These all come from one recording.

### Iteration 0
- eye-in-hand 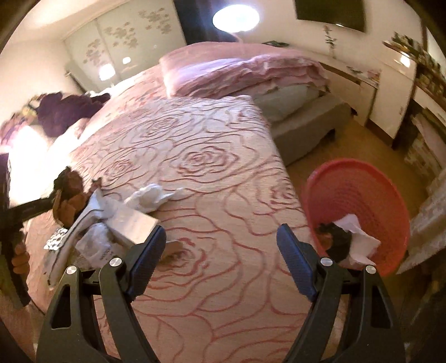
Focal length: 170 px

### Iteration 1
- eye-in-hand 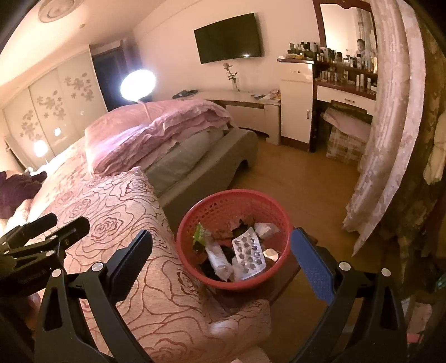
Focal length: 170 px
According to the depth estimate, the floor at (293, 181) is 1124 mm from the camera.
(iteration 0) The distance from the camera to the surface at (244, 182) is 197 mm.
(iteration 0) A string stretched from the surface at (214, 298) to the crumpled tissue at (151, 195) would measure 126 mm.
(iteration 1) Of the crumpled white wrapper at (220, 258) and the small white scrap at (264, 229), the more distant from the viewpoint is the small white scrap.
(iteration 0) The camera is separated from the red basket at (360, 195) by 250 mm.
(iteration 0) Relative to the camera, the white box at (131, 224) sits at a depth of 154 mm.
